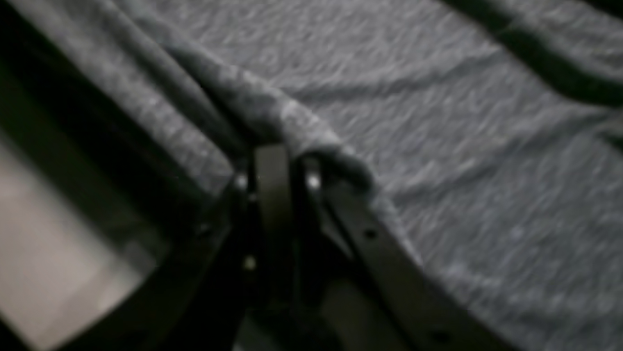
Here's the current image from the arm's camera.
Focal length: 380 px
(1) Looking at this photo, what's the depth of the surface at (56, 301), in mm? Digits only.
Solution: 139
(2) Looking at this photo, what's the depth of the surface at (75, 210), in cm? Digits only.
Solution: 15.5
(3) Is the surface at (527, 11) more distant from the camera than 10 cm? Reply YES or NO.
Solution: YES
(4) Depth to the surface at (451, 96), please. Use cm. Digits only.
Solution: 20.5
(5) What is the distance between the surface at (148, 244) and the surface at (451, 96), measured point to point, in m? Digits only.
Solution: 0.164
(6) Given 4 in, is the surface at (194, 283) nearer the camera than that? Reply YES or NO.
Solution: YES
